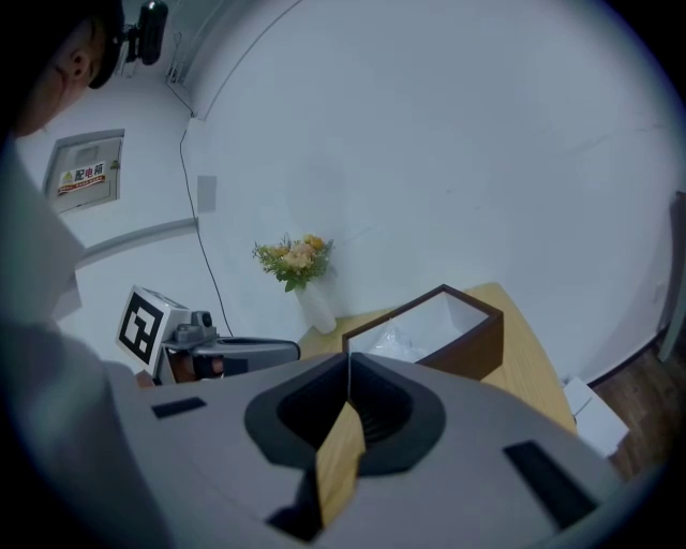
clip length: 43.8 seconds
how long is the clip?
the clip is 43.8 seconds long.
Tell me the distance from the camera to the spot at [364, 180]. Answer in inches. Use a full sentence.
The camera is separated from the spot at [364, 180] by 14.7 in.
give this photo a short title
gripper over a wooden table
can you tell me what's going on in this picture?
a fisheye view from a gripper shows a wooden table against a pale wall, with a brown-sided open container, a vase of flowers, and a person holding another device off to the left.
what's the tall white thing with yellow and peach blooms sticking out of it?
it's a vase of flowers.
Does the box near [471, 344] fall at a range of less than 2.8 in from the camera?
No
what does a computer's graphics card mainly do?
renders images for the display
